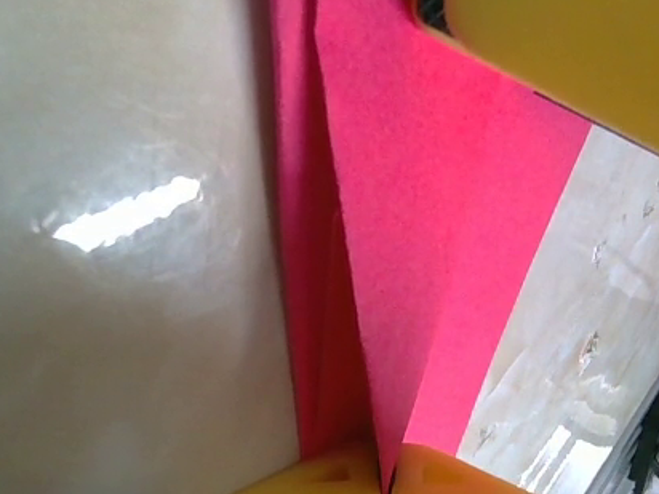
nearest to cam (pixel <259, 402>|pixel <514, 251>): pixel <259, 402>
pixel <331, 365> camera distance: 7.8 centimeters
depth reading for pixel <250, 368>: 7.0 centimeters
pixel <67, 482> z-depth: 5.7 centimeters
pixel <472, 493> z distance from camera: 7.3 centimeters
